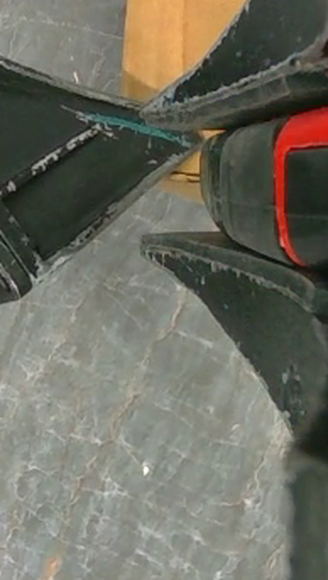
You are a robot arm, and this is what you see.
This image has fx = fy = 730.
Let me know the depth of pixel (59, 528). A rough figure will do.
46 centimetres
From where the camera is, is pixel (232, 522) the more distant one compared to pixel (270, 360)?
Yes
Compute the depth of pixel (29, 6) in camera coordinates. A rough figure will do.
46 centimetres
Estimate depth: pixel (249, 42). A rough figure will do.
9 centimetres
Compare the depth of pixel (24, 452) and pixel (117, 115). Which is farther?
Pixel (24, 452)
